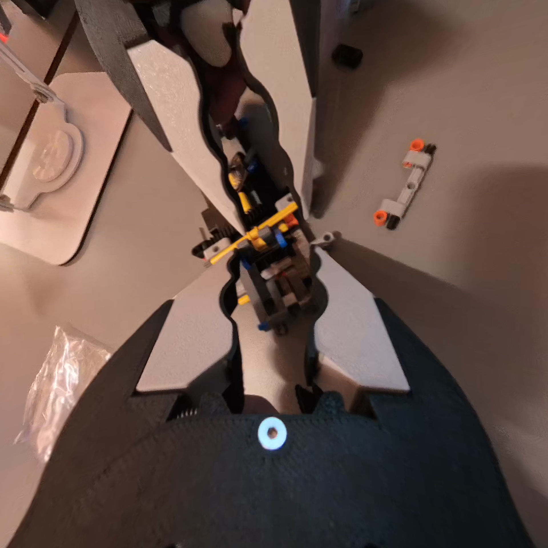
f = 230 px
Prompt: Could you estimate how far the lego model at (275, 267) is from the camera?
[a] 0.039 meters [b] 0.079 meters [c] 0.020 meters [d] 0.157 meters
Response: [d]

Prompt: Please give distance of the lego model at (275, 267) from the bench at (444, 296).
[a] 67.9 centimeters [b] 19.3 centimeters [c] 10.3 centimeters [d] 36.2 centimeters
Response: [c]

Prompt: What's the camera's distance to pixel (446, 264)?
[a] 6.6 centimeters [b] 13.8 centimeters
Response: [b]

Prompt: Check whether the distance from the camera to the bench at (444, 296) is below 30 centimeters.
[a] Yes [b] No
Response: [a]

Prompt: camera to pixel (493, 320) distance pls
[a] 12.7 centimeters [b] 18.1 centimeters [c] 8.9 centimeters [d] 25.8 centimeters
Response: [a]

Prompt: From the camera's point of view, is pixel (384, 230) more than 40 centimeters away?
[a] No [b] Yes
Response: [a]

